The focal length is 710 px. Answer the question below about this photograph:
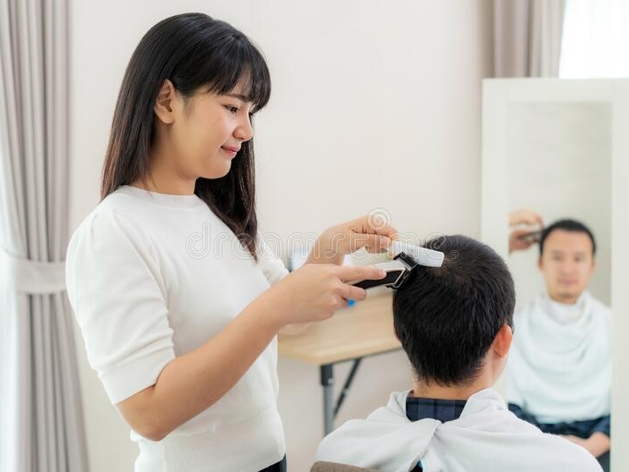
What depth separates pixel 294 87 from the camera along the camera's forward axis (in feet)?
8.67

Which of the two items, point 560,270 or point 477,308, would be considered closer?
point 477,308

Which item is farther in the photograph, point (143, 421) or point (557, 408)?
point (557, 408)

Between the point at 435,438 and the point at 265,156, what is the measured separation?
5.33 ft

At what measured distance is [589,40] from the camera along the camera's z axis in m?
3.39

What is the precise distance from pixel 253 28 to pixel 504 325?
5.49 feet

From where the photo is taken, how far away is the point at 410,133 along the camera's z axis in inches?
122

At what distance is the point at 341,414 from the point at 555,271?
3.58 feet

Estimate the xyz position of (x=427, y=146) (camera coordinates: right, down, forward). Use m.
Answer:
(0.51, -0.40, 3.17)

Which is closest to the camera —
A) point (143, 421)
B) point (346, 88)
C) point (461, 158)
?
point (143, 421)

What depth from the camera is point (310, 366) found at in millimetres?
2760

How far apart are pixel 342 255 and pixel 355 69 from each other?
166 cm

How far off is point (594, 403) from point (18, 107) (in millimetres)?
2010

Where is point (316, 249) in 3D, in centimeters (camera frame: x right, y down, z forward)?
(0, 3, 136)

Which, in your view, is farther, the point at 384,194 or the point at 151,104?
the point at 384,194

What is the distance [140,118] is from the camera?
110cm

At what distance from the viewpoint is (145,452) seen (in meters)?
1.12

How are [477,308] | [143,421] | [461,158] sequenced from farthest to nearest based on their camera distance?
1. [461,158]
2. [477,308]
3. [143,421]

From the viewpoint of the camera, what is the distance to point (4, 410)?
194cm

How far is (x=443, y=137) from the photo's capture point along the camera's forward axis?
10.6 ft

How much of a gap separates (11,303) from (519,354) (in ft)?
5.41

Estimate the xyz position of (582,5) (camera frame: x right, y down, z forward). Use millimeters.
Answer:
(1287, -1104, 3380)

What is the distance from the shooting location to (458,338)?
3.77 feet
